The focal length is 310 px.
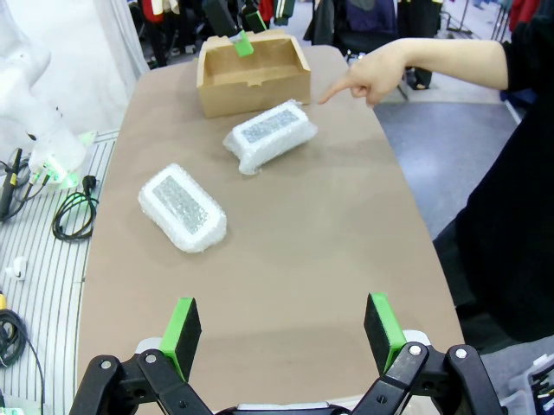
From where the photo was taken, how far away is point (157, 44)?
1871 millimetres

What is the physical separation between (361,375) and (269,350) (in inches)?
5.13

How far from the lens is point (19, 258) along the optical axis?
2.022ft

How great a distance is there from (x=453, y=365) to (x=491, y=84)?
0.540 metres

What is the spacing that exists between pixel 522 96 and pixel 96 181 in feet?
9.757

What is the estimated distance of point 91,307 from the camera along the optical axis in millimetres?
447

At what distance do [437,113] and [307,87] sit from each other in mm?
1835

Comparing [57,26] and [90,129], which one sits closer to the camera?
[57,26]

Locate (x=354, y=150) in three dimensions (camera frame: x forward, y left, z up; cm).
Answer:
(60.1, -15.1, 12.4)

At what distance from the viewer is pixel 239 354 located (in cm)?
40.4

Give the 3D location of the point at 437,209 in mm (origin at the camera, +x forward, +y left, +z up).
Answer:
(1577, -872, 25)

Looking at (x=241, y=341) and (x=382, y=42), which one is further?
(x=382, y=42)

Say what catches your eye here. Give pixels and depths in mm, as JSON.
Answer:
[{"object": "open tan cardboard box", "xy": [253, 73], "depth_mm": 773}]

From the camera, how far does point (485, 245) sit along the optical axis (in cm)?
52.5

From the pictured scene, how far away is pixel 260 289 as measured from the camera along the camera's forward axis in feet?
1.502

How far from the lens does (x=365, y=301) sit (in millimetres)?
437

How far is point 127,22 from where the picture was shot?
5.466 feet

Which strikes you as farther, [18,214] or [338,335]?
[18,214]
